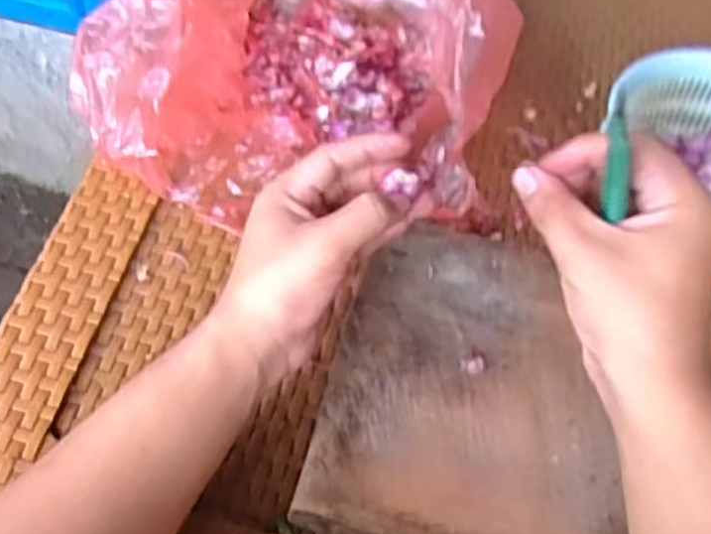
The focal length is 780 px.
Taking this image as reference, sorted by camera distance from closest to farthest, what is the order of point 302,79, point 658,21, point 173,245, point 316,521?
1. point 316,521
2. point 173,245
3. point 302,79
4. point 658,21

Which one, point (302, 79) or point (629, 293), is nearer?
point (629, 293)

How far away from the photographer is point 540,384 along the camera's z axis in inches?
19.68

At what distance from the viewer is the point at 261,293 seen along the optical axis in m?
0.415

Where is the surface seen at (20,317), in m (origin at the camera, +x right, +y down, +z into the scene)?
(-0.220, 0.033, 0.488)

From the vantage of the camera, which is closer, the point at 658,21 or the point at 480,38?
the point at 480,38

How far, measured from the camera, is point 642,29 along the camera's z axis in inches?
31.58

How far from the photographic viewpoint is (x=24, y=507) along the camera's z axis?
35.1 centimetres

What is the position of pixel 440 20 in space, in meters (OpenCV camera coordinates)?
(0.064, -0.192, 0.641)

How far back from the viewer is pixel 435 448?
1.516 feet

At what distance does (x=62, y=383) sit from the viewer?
46.7 cm

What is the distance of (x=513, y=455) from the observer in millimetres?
468

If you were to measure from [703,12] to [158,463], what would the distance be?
71.4cm

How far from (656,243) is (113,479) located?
0.282 metres

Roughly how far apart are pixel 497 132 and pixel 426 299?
0.213m

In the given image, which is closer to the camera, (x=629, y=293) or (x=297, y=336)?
(x=629, y=293)

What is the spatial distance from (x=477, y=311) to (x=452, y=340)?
0.033 meters

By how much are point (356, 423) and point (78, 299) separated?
204 millimetres

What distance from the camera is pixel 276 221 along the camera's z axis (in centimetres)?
43.8

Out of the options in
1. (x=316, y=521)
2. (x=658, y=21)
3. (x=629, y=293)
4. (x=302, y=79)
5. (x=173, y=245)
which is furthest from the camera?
(x=658, y=21)

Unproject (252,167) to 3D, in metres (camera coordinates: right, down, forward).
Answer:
(-0.077, -0.071, 0.571)

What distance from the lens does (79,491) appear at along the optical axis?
35.8 centimetres
